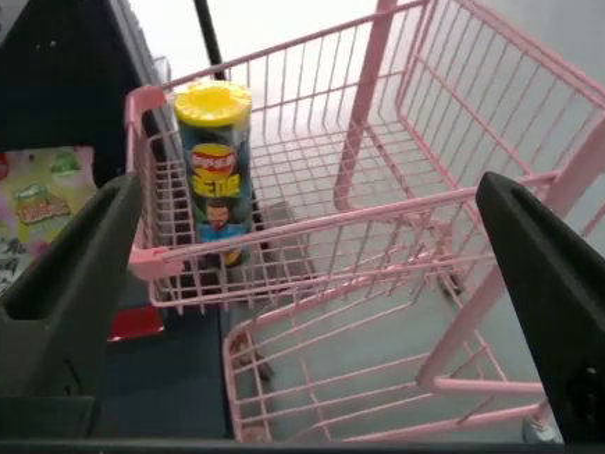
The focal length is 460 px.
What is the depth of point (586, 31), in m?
1.956
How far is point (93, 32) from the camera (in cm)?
63.9
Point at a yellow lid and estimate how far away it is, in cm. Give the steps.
Location: (213, 103)
Edge pixels: (174, 104), (251, 104)
Span in the image = 251 − 174 = 77 px
Physical span ≈ 6.7 cm
Depth = focal length × physical span / span in the image = 460 × 6.7 / 77 = 40.0 cm
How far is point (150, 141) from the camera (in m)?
0.615
